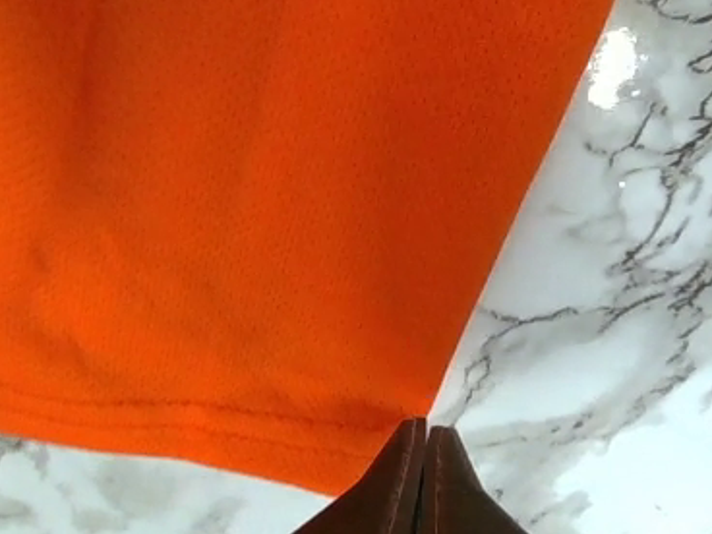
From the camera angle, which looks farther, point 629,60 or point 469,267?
point 469,267

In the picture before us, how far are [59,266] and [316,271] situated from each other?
0.154 ft

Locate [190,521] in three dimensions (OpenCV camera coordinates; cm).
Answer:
(-4.7, 7.2, 21.6)

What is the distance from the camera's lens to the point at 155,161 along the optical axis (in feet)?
0.43

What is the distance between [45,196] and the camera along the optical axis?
139mm

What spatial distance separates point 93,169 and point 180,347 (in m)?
0.04

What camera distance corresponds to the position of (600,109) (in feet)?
0.40

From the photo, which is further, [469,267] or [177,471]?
[177,471]

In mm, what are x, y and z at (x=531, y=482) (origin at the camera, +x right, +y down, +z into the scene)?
(44, 55, 185)

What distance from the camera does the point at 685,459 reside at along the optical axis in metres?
0.17

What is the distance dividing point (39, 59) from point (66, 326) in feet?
0.17

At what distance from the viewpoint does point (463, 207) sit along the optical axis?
0.13 metres

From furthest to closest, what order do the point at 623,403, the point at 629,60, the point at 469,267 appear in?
the point at 623,403 > the point at 469,267 > the point at 629,60

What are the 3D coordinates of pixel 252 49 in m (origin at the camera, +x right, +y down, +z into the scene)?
(-0.015, -0.032, 0.120)

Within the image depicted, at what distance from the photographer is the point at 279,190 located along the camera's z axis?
0.13 metres

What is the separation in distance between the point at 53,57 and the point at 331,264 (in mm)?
53

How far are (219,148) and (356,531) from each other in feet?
0.22

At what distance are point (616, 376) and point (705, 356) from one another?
0.02 metres

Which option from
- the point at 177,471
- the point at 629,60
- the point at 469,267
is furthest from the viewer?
the point at 177,471

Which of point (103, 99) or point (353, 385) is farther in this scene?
point (353, 385)

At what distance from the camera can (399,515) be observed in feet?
0.31

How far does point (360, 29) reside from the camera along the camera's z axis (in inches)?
4.50

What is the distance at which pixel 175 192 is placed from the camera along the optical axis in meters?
0.14
